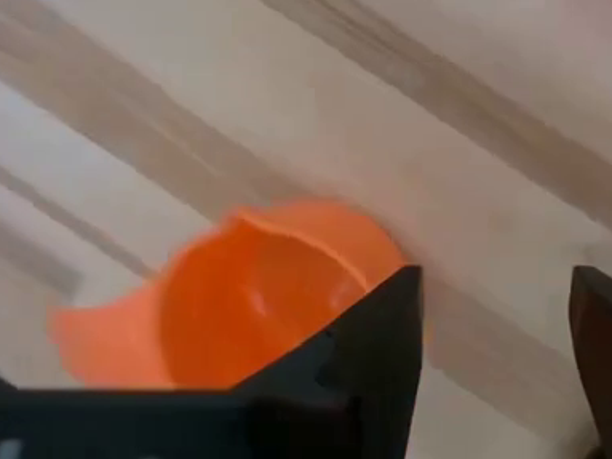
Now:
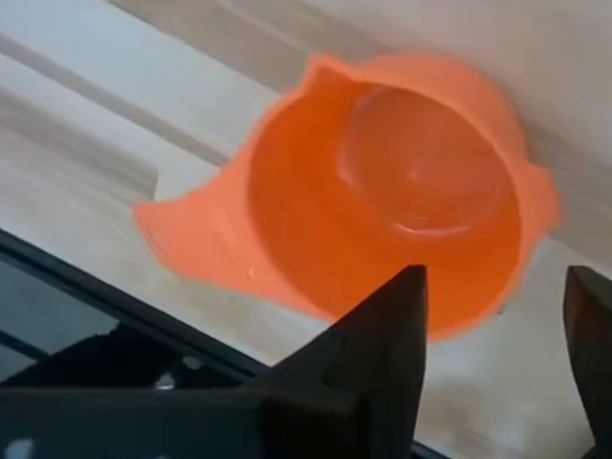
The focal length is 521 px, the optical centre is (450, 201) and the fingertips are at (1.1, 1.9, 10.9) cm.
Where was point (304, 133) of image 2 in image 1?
[219, 261]
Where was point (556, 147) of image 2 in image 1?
[440, 287]
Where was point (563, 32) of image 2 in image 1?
[445, 194]
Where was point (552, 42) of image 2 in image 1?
[436, 200]
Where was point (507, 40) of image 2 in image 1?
[401, 195]
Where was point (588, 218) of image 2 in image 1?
[466, 352]
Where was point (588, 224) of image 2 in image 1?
[466, 359]
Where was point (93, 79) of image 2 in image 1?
[41, 189]
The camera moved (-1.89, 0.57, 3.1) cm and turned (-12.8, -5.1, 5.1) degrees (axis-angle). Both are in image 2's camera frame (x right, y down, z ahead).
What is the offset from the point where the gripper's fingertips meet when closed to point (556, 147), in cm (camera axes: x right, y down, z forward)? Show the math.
Same point in image 1: (440, 287)
Lens distortion: small
Without the rotation = (440, 287) rotated by (12.8, 5.1, -5.1) degrees = (489, 168)
Shift in x = 489 - 556 = -67 px
Pixels from centre = 489 - 450 = 39 px
Depth = (focal length · move right - pixels from centre · move ahead) / shift = (521 · (-1.89) - 39 · 3.1) / (-67) = (-984.69 - 120.9) / (-67) = -1105.59 / (-67) = 16.5 cm
Right of the camera = (x - centre x) · depth / focal length = (556 - 450) · 16.5 / 521 = 3.4 cm
Down from the camera = (y - centre y) · depth / focal length = (147 - 201) · 16.5 / 521 = -1.7 cm
Offset = (right, down, depth) - fingertips = (3.4, -1.7, 16.5) - (1.1, 1.9, 10.9) = (2.3, -3.6, 5.6) cm
Is that point where the fingertips would close? no
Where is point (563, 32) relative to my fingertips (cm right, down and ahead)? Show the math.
Same point in image 1: (445, 194)
Lens distortion: small
Without the rotation = (445, 194) rotated by (12.8, 5.1, -5.1) degrees = (486, 73)
Shift in x = 486 - 563 = -77 px
Pixels from centre = 486 - 450 = 36 px
Depth = (focal length · move right - pixels from centre · move ahead) / shift = (521 · (-1.89) - 36 · 3.1) / (-77) = (-984.69 - 111.6) / (-77) = -1096.29 / (-77) = 14.2 cm
Right of the camera = (x - centre x) · depth / focal length = (563 - 450) · 14.2 / 521 = 3.1 cm
Down from the camera = (y - centre y) · depth / focal length = (32 - 201) · 14.2 / 521 = -4.6 cm
Offset = (right, down, depth) - fingertips = (3.1, -4.6, 14.2) - (1.1, 1.9, 10.9) = (2.0, -6.5, 3.3) cm
Is that point where the fingertips would close? no
